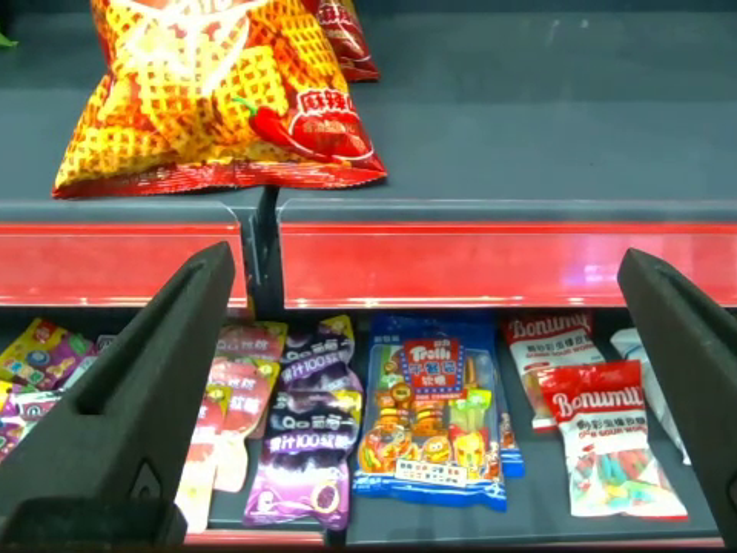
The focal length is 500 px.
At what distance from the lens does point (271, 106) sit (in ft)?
0.628

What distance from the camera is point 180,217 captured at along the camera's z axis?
203 mm

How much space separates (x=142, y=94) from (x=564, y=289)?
17.6cm

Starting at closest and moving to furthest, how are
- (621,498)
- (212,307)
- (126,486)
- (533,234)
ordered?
1. (126,486)
2. (212,307)
3. (533,234)
4. (621,498)

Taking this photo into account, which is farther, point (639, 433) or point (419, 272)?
point (639, 433)

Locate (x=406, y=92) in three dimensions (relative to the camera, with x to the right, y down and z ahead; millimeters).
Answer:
(21, -101, 278)

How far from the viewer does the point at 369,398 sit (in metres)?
0.487

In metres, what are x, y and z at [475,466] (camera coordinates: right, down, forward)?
(0.096, 0.169, 0.439)

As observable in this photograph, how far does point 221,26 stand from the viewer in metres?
0.185

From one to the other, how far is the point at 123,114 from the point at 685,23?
381mm

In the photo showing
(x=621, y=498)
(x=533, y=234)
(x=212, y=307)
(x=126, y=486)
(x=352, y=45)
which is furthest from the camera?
(x=621, y=498)

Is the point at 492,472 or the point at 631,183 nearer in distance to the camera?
the point at 631,183

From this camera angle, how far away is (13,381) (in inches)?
20.50

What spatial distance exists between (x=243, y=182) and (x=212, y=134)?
0.023 m

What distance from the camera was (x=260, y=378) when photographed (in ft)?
1.680

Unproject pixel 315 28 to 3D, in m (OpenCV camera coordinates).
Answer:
(-0.022, -0.105, 0.214)

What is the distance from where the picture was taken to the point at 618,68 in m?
0.299

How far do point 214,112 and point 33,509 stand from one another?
0.155 metres

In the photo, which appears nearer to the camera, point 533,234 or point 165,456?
point 165,456

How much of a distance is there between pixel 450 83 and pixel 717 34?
0.211m

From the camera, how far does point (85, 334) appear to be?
1.848 ft

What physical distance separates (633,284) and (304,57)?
14.9cm

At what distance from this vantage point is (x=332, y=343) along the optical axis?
54.6 centimetres
